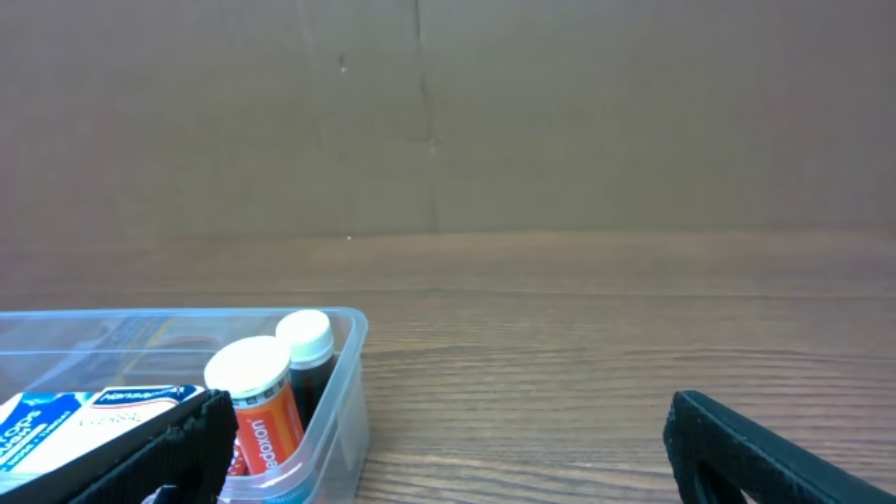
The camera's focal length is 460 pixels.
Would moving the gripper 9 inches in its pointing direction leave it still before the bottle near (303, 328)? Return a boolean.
false
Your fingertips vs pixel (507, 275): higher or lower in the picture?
lower
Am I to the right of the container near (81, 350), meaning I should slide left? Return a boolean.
true
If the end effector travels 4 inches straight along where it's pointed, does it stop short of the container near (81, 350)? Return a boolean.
true
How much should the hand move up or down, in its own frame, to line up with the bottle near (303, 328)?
down 2.9 inches
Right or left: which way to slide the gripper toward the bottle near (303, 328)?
left
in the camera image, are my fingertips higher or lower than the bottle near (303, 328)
lower
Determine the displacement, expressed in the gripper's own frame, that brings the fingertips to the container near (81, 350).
left 10.6 inches, down 5.3 inches and forward 7.8 inches
